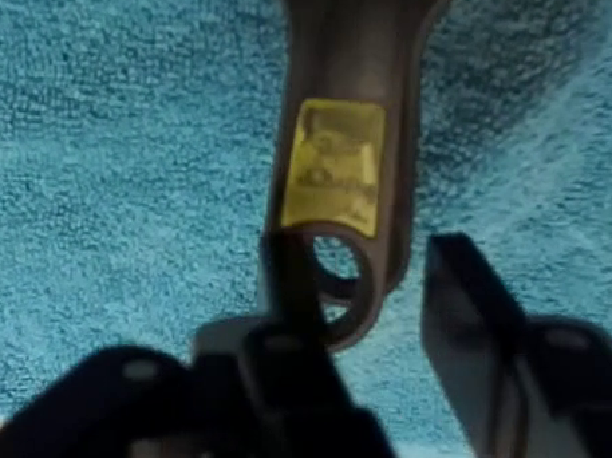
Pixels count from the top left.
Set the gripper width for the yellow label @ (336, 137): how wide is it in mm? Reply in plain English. Measured across, the yellow label @ (336, 137) comes to 15 mm.
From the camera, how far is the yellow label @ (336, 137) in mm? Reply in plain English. The camera is separated from the yellow label @ (336, 137) by 166 mm.
